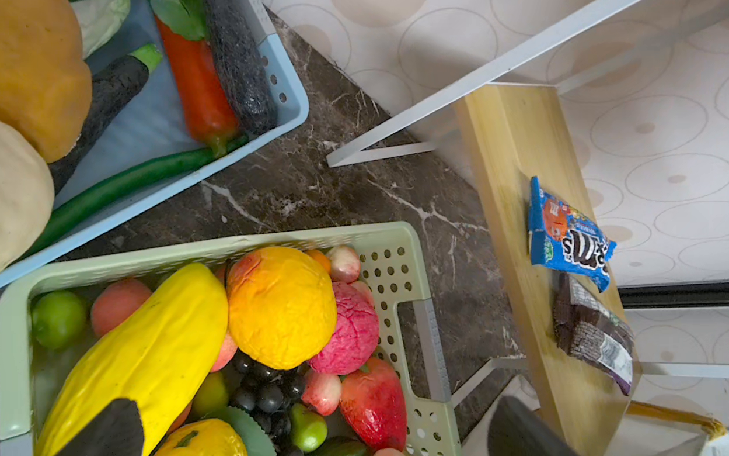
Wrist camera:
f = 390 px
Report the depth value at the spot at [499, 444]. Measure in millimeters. 97 millimeters
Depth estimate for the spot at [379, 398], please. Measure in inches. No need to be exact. 13 inches
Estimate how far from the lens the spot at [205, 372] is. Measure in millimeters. 208 millimeters
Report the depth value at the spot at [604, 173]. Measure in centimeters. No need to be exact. 58 centimeters
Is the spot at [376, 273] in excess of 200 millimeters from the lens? Yes
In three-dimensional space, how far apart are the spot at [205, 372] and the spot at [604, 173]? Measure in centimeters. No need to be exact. 57 centimeters
